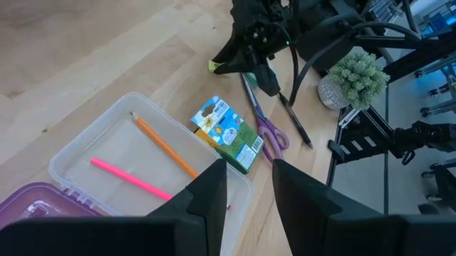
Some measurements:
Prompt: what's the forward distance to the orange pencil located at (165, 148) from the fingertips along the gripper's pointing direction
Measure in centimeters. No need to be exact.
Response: The forward distance from the fingertips along the approach axis to the orange pencil located at (165, 148) is 19 cm.

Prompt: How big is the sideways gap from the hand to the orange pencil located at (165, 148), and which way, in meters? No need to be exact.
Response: In the left-right direction, the orange pencil located at (165, 148) is displaced from the claw by 0.10 m left.

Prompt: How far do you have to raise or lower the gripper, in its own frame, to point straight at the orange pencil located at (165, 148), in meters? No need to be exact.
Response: The up/down offset of the orange pencil located at (165, 148) from the tool axis, in the gripper frame, is 0.07 m down.

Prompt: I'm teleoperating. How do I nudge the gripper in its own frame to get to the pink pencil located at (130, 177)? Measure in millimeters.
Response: The TCP reaches the pink pencil located at (130, 177) after a tool-frame translation of 128 mm left, 90 mm down and 139 mm forward.

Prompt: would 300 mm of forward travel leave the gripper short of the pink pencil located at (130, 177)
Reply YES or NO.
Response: NO

